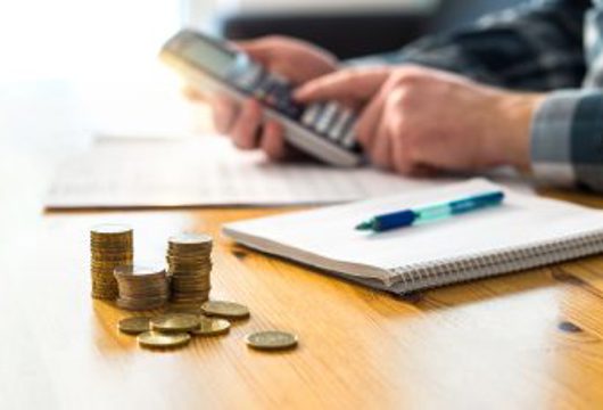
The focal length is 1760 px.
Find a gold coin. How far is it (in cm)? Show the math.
Position in the image: (271, 339)
Edge pixels: (245, 339), (296, 339)
Span in the image = 296 − 245 = 51 px
True span ≈ 2.4 cm
Distance = focal length × true span ÷ span in the image = 1760 × 2.4 ÷ 51 = 82.8 cm
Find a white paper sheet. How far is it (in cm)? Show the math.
Position in the image: (209, 177)
Edge pixels: (56, 173), (448, 180)
Span in the image = √((448 − 56)² + (180 − 173)²) = 392 px
True span ≈ 26.2 cm
Distance = focal length × true span ÷ span in the image = 1760 × 26.2 ÷ 392 = 117.6 cm
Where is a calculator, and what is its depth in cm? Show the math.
Position in the image: (269, 89)
Edge pixels: (171, 39), (362, 157)
Span in the image = √((362 − 171)² + (157 − 39)²) = 225 px
True span ≈ 16.0 cm
Distance = focal length × true span ÷ span in the image = 1760 × 16.0 ÷ 225 = 125.2 cm
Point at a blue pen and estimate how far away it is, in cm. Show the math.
Position in the image: (431, 212)
Edge pixels: (356, 228), (503, 196)
Span in the image = √((503 − 356)² + (228 − 196)²) = 150 px
True span ≈ 8.5 cm
Distance = focal length × true span ÷ span in the image = 1760 × 8.5 ÷ 150 = 99.7 cm
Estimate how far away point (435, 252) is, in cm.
93.2
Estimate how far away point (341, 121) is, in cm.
125.4
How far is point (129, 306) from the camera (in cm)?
87.8
